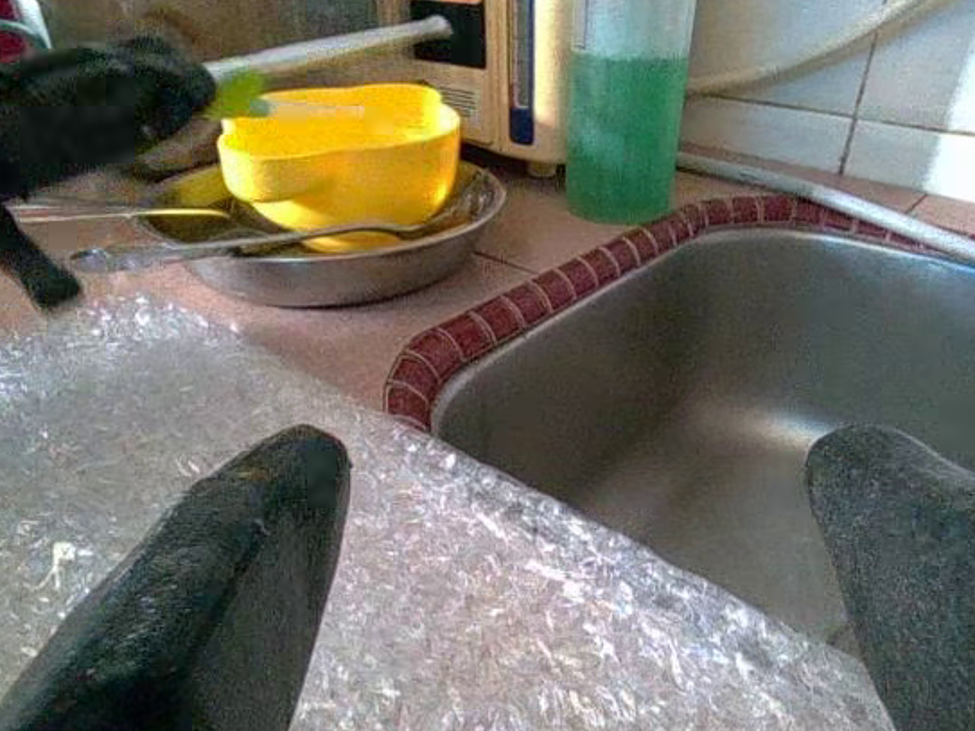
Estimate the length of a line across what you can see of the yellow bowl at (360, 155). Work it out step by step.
Real span ≈ 10.1 cm
Edge pixels: (222, 163), (459, 150)
Span in the image = √((459 − 222)² + (163 − 150)²) = 237 px
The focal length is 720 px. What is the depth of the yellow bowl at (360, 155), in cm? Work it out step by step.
Distance from the camera = focal length × real span / span in the image = 720 × 10.1 / 237 = 30.7 cm
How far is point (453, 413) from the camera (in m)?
0.279
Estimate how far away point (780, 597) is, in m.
0.375
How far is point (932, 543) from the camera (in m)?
0.072
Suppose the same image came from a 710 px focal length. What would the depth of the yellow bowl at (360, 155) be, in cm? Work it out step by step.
Distance from the camera = focal length × real span / span in the image = 710 × 10.1 / 237 = 30.3 cm
